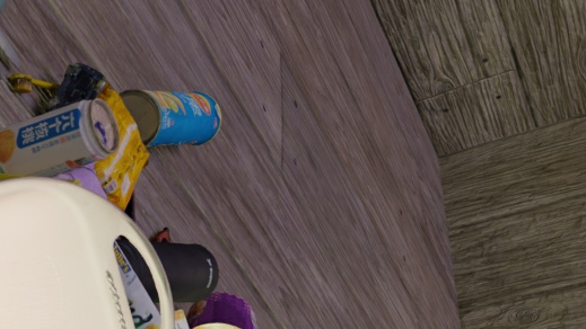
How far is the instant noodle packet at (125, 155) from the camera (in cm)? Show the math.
Opposite edges: (122, 98), (114, 204)
True size parallel to the image plane ~ 11.6 cm
Apparent size = sqrt((122 - 114)**2 + (204 - 98)**2) = 106 px
Focal length ~ 1040 px
Depth = focal length * true size / apparent size = 1040 * 11.6 / 106 = 113.8 cm
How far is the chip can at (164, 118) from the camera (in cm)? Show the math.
Opposite edges: (129, 112), (221, 112)
True size parallel to the image plane ~ 11.4 cm
Apparent size = 221 - 129 = 92 px
Depth = focal length * true size / apparent size = 1040 * 11.4 / 92 = 128.9 cm
